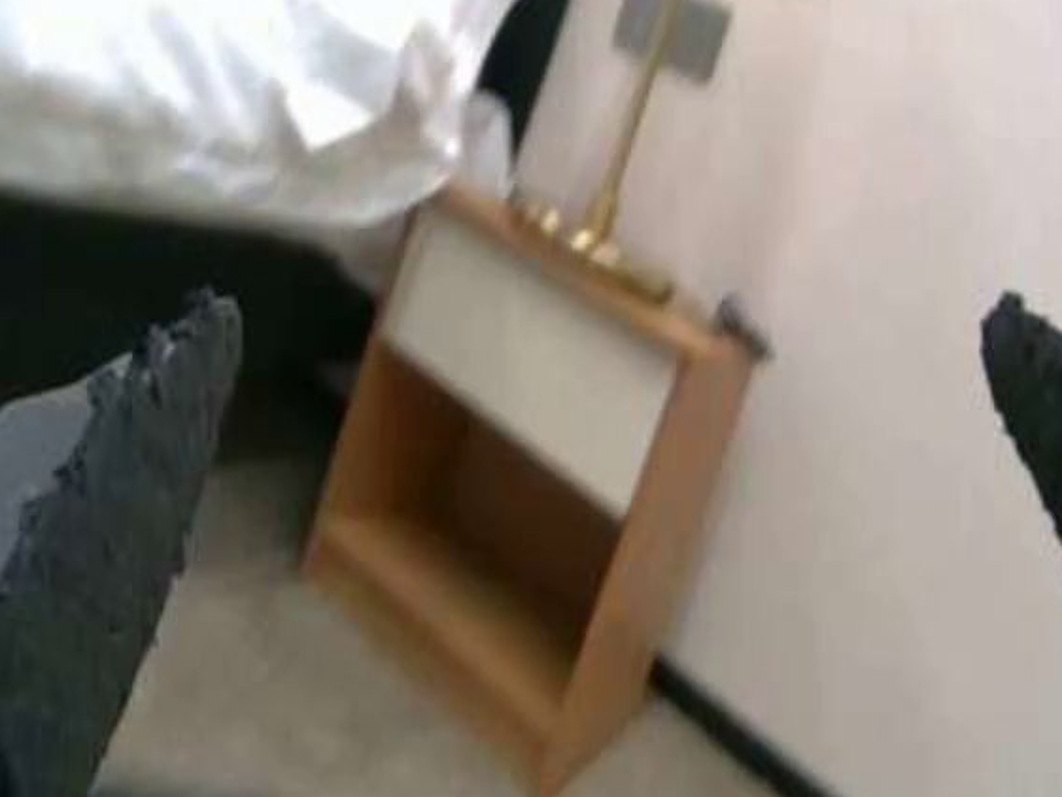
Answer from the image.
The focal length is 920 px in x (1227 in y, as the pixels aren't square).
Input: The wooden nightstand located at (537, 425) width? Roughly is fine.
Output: About 46cm.
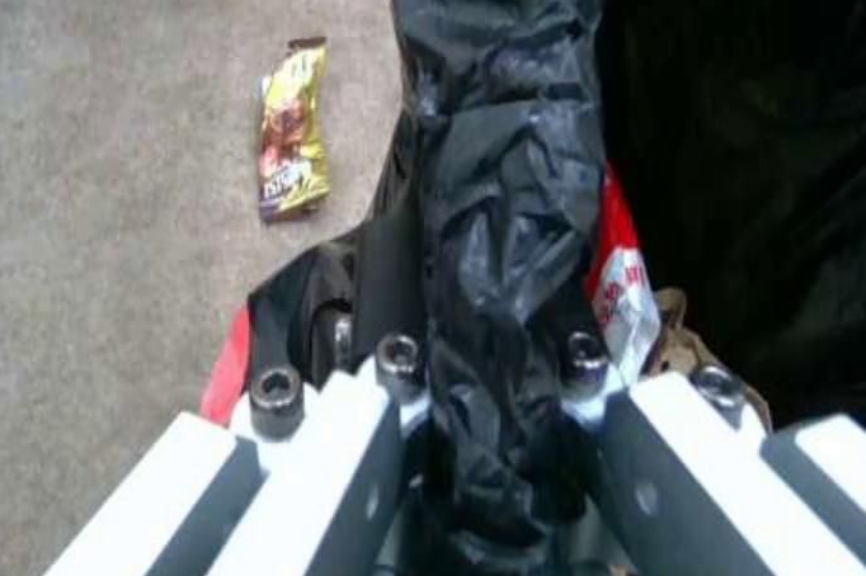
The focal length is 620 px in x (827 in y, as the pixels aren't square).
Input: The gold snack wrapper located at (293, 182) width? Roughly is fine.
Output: About 6cm.
